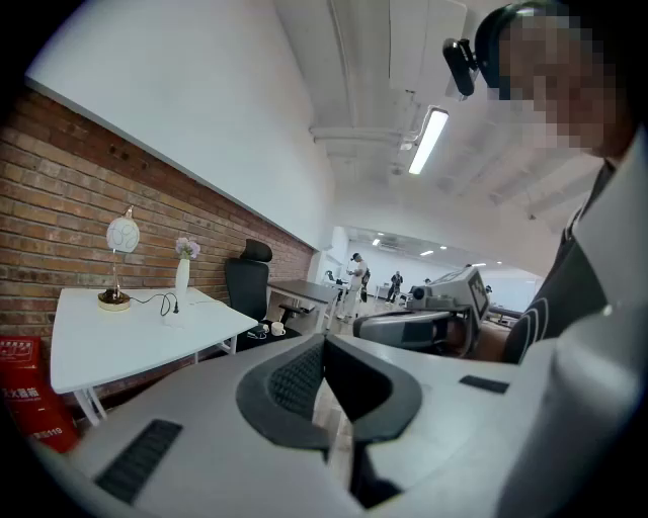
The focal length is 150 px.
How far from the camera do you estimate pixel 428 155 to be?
156.8cm

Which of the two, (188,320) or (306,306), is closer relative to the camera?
(188,320)

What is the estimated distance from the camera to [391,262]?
4923mm

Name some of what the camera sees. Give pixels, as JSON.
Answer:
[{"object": "lamp", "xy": [122, 239]}]

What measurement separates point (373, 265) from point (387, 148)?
3.773 m

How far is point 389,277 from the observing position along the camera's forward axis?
4910 millimetres

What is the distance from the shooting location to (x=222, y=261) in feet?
3.646

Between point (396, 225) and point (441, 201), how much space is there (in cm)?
117.5

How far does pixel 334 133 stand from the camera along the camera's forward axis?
5.305ft

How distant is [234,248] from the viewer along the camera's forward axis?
3.978ft

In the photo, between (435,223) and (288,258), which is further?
(435,223)

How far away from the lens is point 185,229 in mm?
763

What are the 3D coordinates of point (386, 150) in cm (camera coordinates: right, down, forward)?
(93.2, -163.1, 192.2)

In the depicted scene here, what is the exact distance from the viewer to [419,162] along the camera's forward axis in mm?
1763

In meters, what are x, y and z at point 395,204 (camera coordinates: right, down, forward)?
(1.510, -1.147, 2.976)

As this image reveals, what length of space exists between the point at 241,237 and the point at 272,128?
3.283ft

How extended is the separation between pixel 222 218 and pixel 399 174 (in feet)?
8.478

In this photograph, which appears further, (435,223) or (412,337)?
(435,223)
